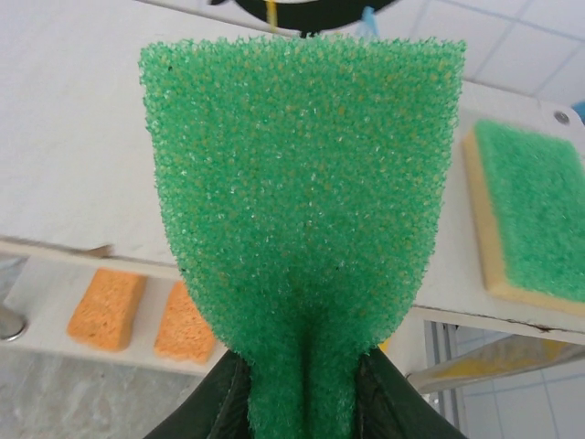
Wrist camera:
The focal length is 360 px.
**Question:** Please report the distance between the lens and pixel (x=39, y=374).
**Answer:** roughly 41.7 cm

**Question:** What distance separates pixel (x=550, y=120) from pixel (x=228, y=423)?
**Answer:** roughly 32.5 cm

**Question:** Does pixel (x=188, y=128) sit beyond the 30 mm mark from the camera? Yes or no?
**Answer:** yes

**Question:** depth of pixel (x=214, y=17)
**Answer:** roughly 34.3 cm

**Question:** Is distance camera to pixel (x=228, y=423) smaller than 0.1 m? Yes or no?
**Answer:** yes

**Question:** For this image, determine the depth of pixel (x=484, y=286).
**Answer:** roughly 18.3 cm

